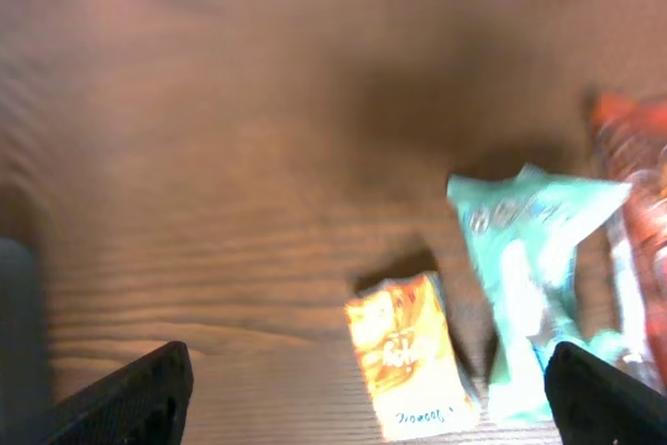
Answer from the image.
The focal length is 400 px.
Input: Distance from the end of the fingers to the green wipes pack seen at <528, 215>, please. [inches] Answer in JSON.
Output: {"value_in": 4.7}
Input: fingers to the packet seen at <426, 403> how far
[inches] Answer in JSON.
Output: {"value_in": 4.4}
